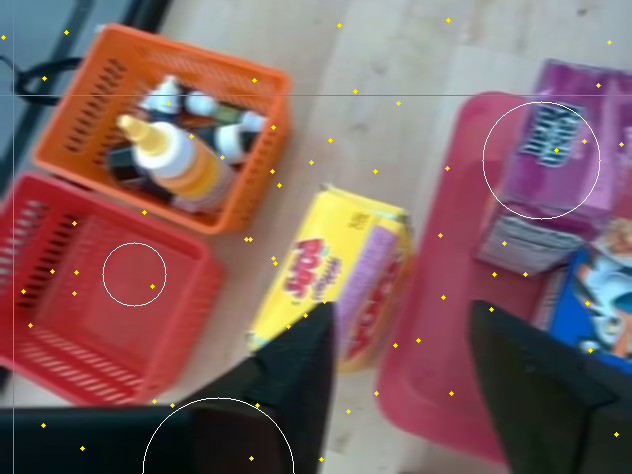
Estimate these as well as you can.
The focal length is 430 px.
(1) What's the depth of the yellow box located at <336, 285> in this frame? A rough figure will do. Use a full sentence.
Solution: Along the camera's viewing axis, the yellow box located at <336, 285> is 16 cm out.
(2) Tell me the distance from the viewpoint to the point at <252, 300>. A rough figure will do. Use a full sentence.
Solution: The camera's distance to the point at <252, 300> comes out to 30 cm.
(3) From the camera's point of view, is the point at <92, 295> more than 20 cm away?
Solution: Yes.
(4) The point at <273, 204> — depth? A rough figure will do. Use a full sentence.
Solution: Along the camera's viewing axis, the point at <273, 204> is 32 cm out.
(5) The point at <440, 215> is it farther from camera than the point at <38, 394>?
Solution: No.
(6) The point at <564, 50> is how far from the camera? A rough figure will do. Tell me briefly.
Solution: The point at <564, 50> is at a depth of 29 cm.
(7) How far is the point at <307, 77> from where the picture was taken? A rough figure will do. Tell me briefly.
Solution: The point at <307, 77> sits 33 cm from the camera.
